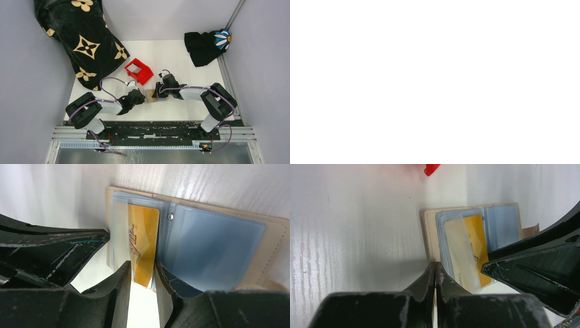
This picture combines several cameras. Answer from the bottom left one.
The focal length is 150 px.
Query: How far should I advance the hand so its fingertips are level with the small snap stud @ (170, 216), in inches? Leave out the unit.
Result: 0.7
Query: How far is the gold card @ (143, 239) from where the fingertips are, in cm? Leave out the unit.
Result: 2.4
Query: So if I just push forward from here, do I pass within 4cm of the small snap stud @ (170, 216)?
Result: no
